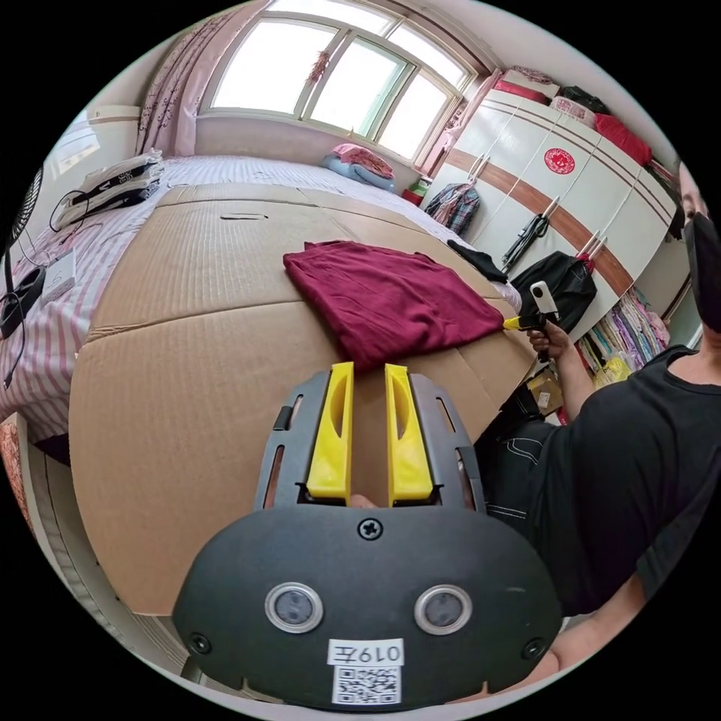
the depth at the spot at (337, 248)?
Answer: About 50.4 cm.
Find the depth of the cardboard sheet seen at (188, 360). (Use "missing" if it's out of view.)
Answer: 22.2 cm or so.
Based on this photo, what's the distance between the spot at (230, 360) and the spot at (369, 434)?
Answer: Somewhere around 21.1 cm.
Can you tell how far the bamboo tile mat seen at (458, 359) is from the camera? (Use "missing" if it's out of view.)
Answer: missing
